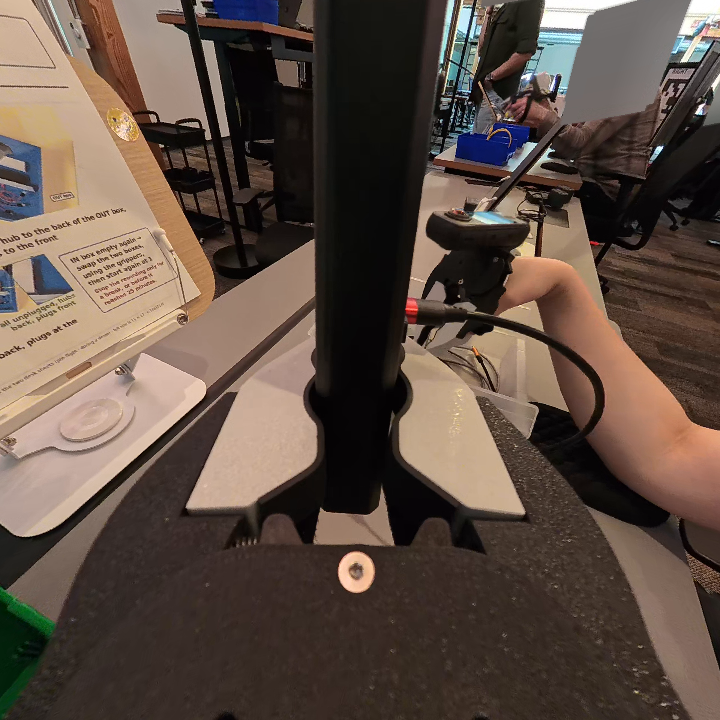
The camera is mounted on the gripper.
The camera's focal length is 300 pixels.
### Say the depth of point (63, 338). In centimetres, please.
It's roughly 25.2 cm from the lens.

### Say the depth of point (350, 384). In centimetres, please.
It's roughly 8.3 cm from the lens.

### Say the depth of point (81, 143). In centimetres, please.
It's roughly 25.4 cm from the lens.

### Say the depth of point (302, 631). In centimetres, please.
It's roughly 4.3 cm from the lens.

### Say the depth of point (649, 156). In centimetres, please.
It's roughly 149.9 cm from the lens.

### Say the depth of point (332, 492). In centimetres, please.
It's roughly 10.3 cm from the lens.

